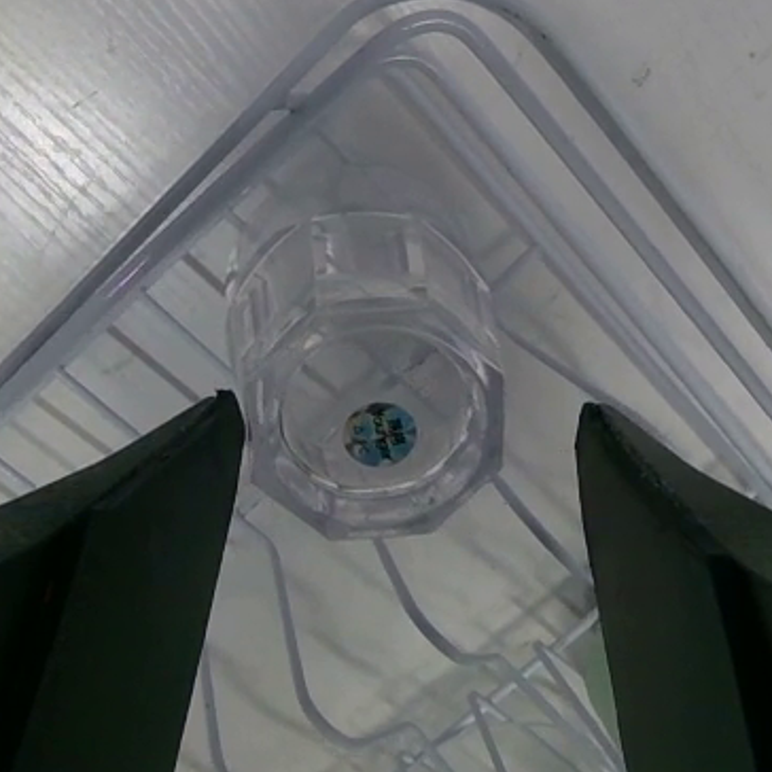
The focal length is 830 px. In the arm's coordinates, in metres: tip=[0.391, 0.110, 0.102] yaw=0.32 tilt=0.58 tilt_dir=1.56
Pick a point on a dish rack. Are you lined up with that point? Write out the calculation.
Dish rack: at (389, 675)
Where the gripper would land: (407, 417)
Gap right in the picture ≈ 0.009 m, ignoring height (the point only appears left of the landing spot because of the viewpoint)
Gap up in the picture ≈ -0.145 m
Picture right, in the arm's axes = (cos(yaw), sin(yaw)) = (cos(0.32), sin(0.32)) = (0.949, 0.315)
Picture up, in the arm's axes = (-sin(yaw), cos(yaw)) = (-0.315, 0.949)
Move = gap right · picture right + gap up · picture up = 0.009 · (0.949, 0.315) + (-0.145) · (-0.315, 0.949) = (0.054, -0.135) m
Goal = tip + move = (0.391, 0.110) + (0.054, -0.135) = (0.445, -0.025) m
Length of the move = √(0.054² + (-0.135)²) = 0.145 m
Lined up (within 0.02 m)? 0.145 ≥ 0.02, so no
